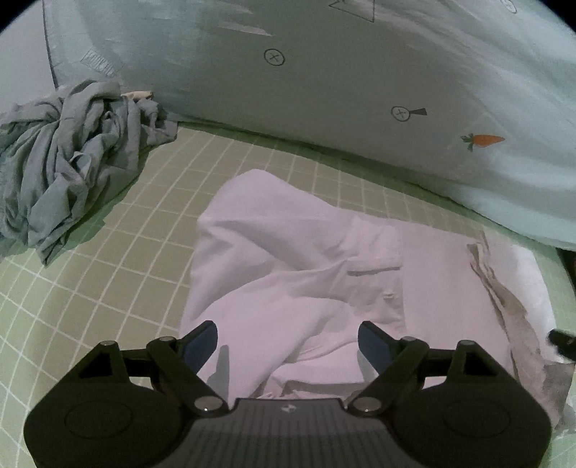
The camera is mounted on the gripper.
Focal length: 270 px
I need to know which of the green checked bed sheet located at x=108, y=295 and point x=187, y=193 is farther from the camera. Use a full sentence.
Comparing how far the green checked bed sheet located at x=108, y=295 and point x=187, y=193 are from the camera, the farther is point x=187, y=193.

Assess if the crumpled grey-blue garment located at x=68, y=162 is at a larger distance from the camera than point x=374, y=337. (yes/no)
yes

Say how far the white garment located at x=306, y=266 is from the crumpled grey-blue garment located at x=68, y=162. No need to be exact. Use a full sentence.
The segment joining the white garment located at x=306, y=266 and the crumpled grey-blue garment located at x=68, y=162 has a length of 12 in.

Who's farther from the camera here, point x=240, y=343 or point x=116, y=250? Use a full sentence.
Ranking point x=240, y=343 and point x=116, y=250 by depth, the farther comes out as point x=116, y=250.

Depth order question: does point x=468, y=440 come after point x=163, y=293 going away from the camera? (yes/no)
no

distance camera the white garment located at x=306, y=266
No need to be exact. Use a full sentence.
The distance from the camera to the white garment located at x=306, y=266 is 9 in.

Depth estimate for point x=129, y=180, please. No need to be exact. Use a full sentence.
From the lens, point x=129, y=180 is about 13 in away.

